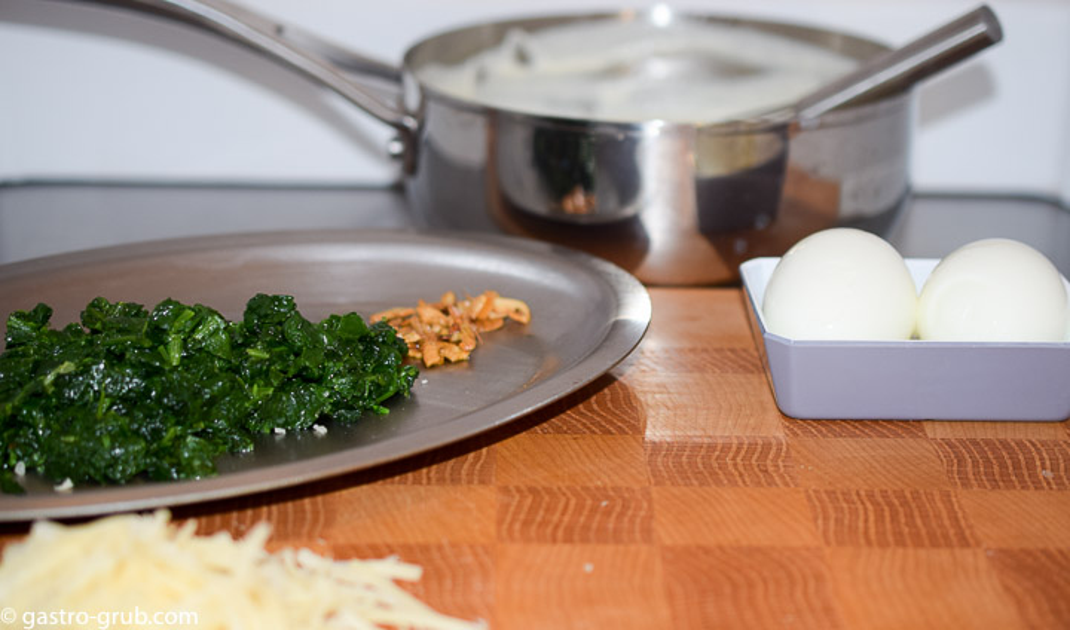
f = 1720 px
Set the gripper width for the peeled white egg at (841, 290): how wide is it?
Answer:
4.5 centimetres
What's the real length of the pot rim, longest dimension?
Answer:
20.0 centimetres
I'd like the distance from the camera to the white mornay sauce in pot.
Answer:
69.9 centimetres
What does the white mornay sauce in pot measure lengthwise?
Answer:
17.5 centimetres
